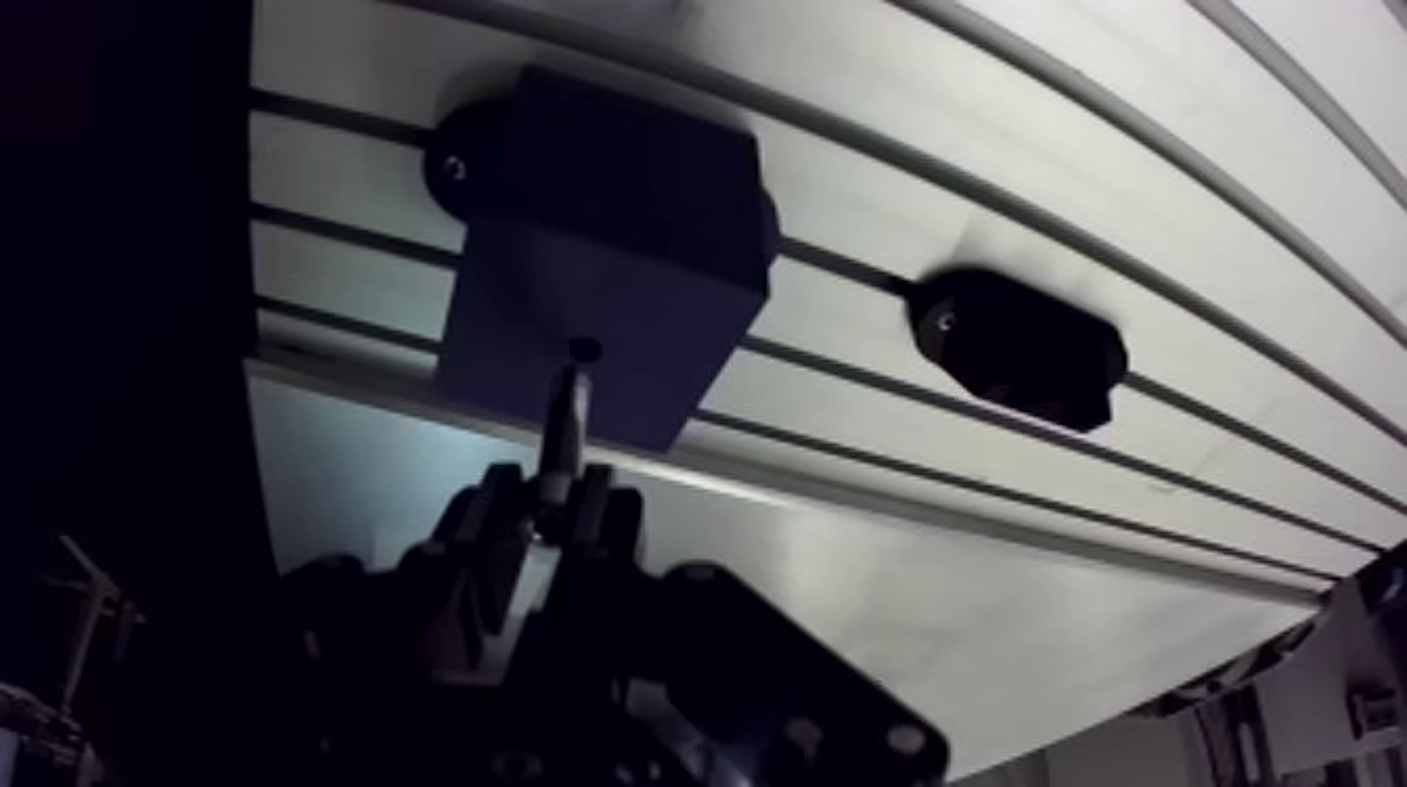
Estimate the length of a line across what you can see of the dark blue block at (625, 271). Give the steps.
Real size ~ 7.4 cm
Edges: (467, 227), (758, 308)
Size in the image = sqrt((758 - 467)**2 + (308 - 227)**2) = 302 px
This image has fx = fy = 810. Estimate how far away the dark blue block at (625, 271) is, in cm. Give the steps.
Distance from the camera = focal length * real size / size in the image = 810 * 7.4 / 302 = 19.8 cm
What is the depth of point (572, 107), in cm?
21.0
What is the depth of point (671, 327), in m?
0.205
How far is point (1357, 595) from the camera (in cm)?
239.7
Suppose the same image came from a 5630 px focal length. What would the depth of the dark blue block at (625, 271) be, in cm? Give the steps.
Distance from the camera = focal length * real size / size in the image = 5630 * 7.4 / 302 = 138.0 cm
